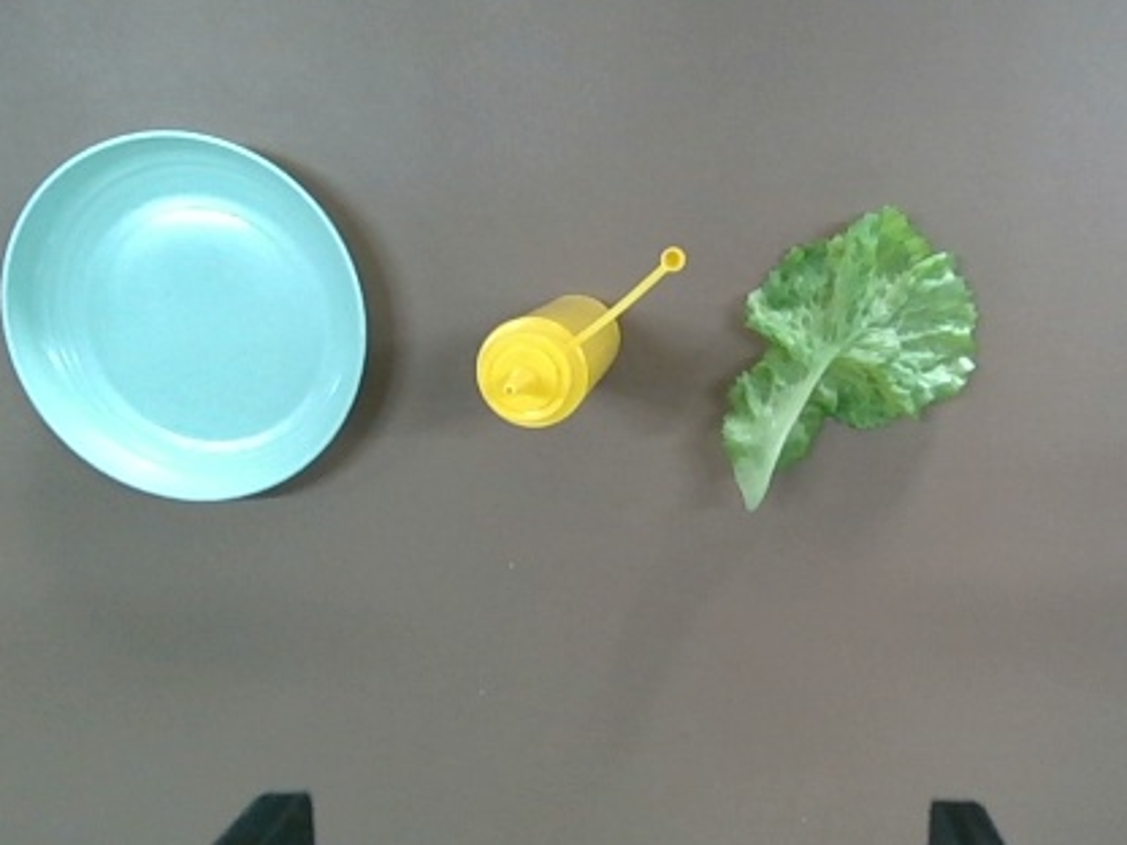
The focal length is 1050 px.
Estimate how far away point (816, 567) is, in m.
0.609
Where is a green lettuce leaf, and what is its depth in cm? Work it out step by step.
Pixel: (865, 315)
Edge pixels: (729, 404), (958, 274)
Apparent span = √((958 − 729)² + (404 − 274)²) = 263 px
Actual span ≈ 14.2 cm
Distance = focal length × actual span / apparent span = 1050 × 14.2 / 263 = 56.7 cm
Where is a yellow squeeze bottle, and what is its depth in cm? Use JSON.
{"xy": [545, 358], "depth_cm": 43.5}
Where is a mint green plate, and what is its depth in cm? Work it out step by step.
Pixel: (185, 323)
Edge pixels: (48, 179), (320, 451)
Apparent span = √((320 − 48)² + (451 − 179)²) = 385 px
Actual span ≈ 19.9 cm
Distance = focal length × actual span / apparent span = 1050 × 19.9 / 385 = 54.3 cm
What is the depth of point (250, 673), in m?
0.631
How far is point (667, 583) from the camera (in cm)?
61.3
